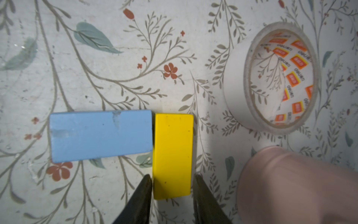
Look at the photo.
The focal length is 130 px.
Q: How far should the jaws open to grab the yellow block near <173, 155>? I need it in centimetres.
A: 3.1 centimetres
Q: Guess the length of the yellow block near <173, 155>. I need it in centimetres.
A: 6.1 centimetres
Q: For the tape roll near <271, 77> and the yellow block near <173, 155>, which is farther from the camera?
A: The tape roll
